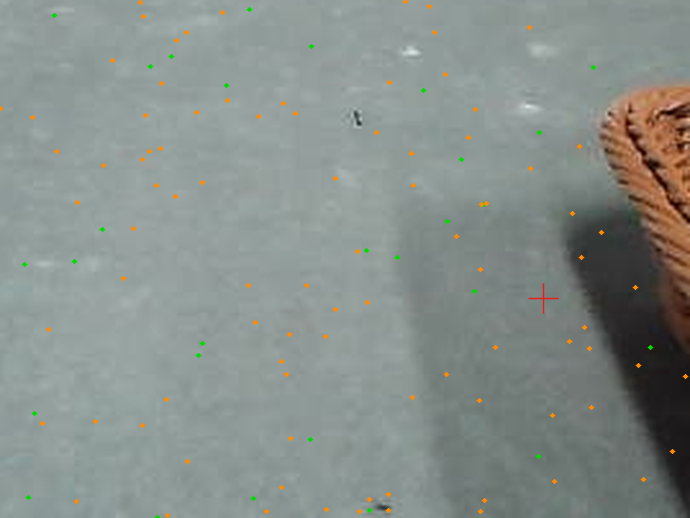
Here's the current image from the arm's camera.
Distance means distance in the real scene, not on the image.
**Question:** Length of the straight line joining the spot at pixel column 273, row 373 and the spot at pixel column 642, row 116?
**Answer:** 138 millimeters.

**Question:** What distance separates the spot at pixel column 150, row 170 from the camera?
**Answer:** 457 millimeters.

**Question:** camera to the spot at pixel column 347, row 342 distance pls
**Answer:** 361 millimeters.

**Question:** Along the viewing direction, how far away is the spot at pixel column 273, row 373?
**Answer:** 347 millimeters.

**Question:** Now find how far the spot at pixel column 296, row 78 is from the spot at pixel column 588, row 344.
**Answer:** 229 millimeters.

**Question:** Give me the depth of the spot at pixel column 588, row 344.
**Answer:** 365 millimeters.

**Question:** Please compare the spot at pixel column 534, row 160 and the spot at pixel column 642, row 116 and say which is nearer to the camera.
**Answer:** The spot at pixel column 642, row 116.

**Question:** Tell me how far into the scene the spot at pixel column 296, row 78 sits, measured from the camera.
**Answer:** 540 millimeters.

